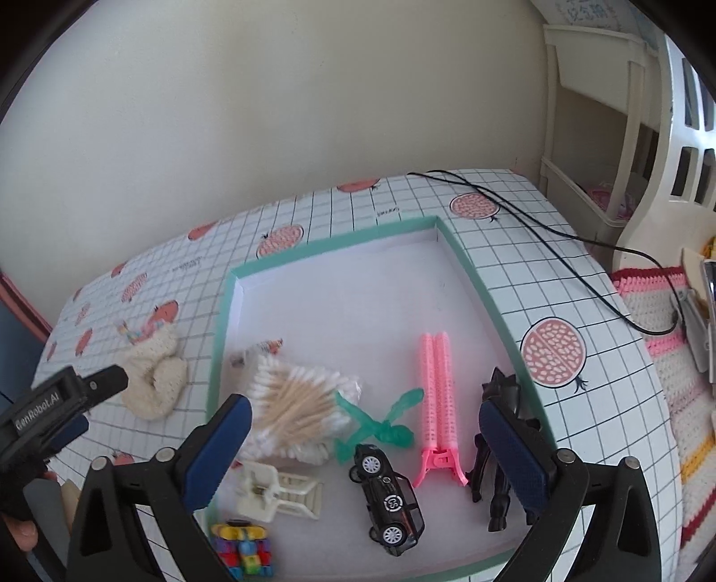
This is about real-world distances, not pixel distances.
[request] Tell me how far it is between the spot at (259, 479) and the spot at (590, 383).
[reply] 0.245 m.
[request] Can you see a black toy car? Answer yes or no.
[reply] Yes.
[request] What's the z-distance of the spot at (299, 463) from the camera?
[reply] 0.170 m.
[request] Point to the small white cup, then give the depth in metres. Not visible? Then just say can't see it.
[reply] can't see it
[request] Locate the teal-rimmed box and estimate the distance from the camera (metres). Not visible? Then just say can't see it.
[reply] (222, 323), 0.233 m
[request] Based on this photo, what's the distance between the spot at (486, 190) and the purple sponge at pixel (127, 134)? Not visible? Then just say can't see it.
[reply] can't see it
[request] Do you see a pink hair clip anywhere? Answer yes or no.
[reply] Yes.
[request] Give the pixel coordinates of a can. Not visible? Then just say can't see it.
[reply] can't see it
